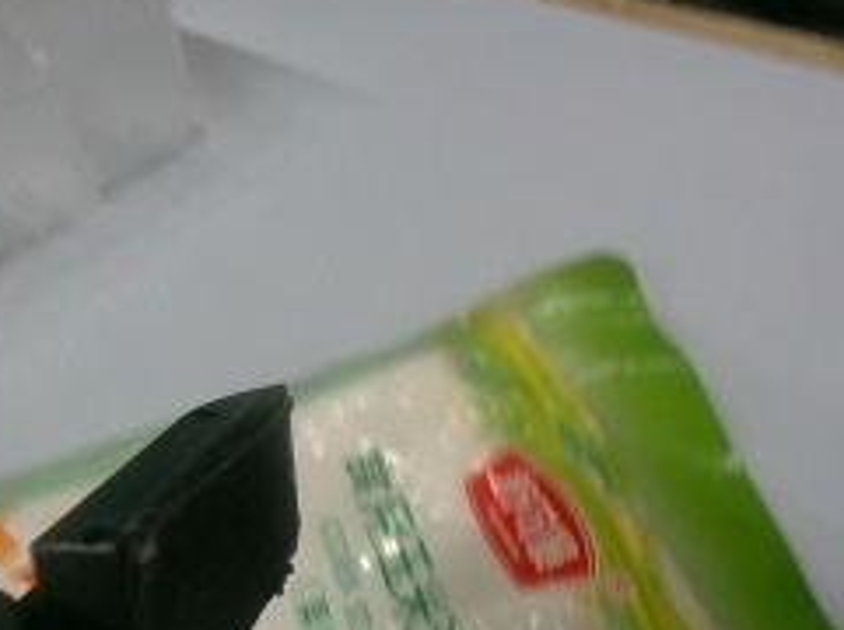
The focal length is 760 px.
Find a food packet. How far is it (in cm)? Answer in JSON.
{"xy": [516, 621], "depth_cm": 14.7}
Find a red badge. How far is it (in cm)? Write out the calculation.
Location: (534, 516)
Edge pixels: (489, 542), (564, 504)
Apparent span = √((564 - 489)² + (542 - 504)²) = 84 px
Physical span ≈ 1.8 cm
Distance from the camera = focal length × physical span / apparent span = 760 × 1.8 / 84 = 16.3 cm
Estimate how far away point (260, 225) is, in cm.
27.3
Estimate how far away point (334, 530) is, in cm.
16.5
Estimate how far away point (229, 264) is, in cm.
26.0
